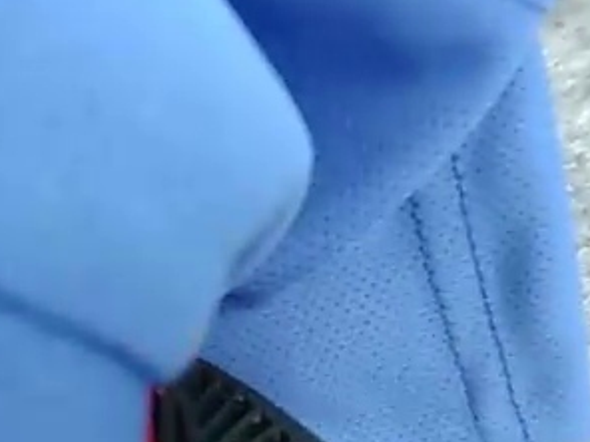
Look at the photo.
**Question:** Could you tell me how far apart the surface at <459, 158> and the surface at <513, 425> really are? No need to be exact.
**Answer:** around 45 mm

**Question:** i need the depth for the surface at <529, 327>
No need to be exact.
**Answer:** around 137 mm

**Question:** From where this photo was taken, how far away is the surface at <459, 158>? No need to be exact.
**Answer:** around 123 mm

